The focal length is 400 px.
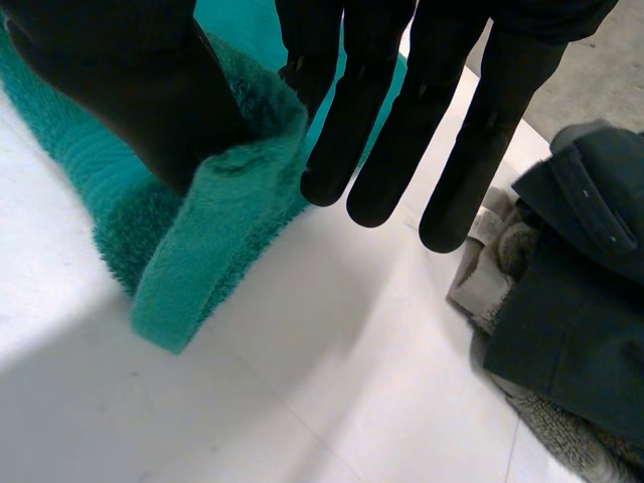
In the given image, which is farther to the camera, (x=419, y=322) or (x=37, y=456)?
(x=419, y=322)

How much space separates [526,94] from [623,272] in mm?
123

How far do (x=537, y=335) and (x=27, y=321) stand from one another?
224mm

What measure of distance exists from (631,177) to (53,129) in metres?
0.250

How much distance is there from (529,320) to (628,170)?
84 mm

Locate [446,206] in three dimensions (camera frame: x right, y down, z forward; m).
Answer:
(0.038, -0.009, 0.118)

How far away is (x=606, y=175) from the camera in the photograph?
17.6 centimetres

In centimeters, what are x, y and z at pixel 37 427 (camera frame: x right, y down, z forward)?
(-8.9, 6.0, 12.4)

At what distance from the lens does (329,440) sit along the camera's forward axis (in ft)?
0.554

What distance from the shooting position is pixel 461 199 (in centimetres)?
11.7

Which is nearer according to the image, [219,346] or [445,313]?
[219,346]

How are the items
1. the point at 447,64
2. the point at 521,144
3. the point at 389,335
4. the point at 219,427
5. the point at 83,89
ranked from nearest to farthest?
1. the point at 83,89
2. the point at 447,64
3. the point at 219,427
4. the point at 389,335
5. the point at 521,144

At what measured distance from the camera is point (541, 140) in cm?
54.5

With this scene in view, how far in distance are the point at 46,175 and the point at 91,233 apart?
32 mm

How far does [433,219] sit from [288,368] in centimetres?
9.6

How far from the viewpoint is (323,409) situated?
0.174 meters

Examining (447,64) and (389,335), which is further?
(389,335)

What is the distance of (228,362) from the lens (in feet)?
0.535

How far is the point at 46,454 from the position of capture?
12.2cm

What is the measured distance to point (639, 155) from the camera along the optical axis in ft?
0.593

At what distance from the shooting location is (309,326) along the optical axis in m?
0.190

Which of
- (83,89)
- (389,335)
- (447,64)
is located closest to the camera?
(83,89)

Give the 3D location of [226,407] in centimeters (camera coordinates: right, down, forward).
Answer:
(-3.6, 6.6, 15.5)
